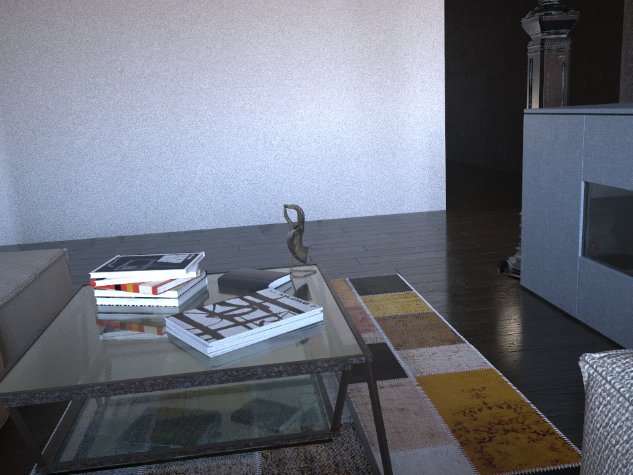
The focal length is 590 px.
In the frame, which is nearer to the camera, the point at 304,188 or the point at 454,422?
the point at 454,422

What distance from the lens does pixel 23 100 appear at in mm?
4362

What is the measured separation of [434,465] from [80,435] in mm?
858

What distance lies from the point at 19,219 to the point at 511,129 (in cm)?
527

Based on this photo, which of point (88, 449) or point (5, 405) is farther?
point (88, 449)

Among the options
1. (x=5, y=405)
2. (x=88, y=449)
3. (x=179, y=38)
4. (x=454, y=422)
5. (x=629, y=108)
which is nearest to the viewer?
(x=5, y=405)

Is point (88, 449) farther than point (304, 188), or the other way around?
point (304, 188)

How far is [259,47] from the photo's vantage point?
451 centimetres

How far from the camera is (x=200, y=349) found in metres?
1.27

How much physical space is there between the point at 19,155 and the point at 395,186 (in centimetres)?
291

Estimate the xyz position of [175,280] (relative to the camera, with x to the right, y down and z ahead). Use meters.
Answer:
(-0.38, 0.12, 1.61)

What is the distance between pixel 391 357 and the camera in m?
2.14

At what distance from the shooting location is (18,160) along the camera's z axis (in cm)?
444

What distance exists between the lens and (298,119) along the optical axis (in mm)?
4658

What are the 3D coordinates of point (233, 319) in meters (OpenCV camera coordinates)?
(-0.19, 0.19, 1.37)

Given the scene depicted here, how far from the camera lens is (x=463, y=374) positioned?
6.49ft

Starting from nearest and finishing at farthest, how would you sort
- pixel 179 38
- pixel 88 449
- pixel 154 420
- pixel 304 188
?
1. pixel 88 449
2. pixel 154 420
3. pixel 179 38
4. pixel 304 188

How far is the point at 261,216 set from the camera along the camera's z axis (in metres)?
4.78

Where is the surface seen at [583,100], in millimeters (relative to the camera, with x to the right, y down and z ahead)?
(2457, -1261, 5481)

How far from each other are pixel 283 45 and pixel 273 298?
3.43 meters

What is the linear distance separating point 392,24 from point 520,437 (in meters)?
3.72

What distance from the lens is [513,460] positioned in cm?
150

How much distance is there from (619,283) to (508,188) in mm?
3937
